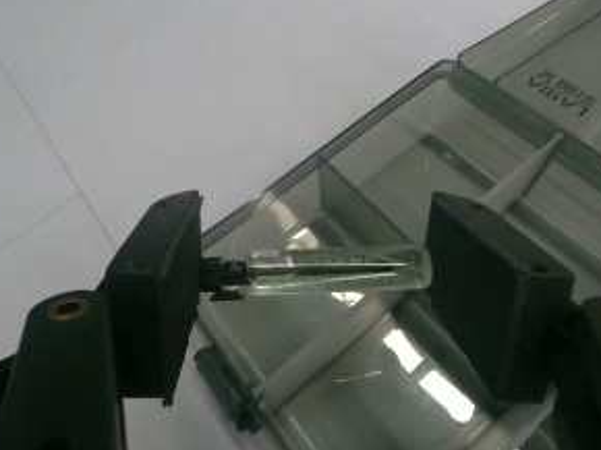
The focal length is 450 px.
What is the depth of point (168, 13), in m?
0.270
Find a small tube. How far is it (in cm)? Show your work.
Position in the image: (365, 270)
Opposite edges: (222, 274), (429, 266)
Size in the image = √((429 − 222)² + (274 − 266)²) = 207 px
Real size ≈ 3.9 cm
Distance from the camera = focal length × real size / size in the image = 450 × 3.9 / 207 = 8.5 cm
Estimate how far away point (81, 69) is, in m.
0.256
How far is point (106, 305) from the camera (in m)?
0.066
